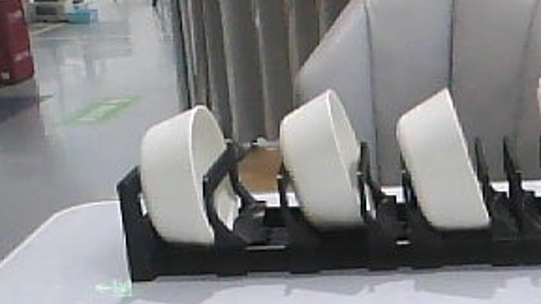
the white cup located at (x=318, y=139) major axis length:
10.6 cm.
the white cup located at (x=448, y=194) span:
10.2 cm.
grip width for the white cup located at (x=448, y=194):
4.7 cm.
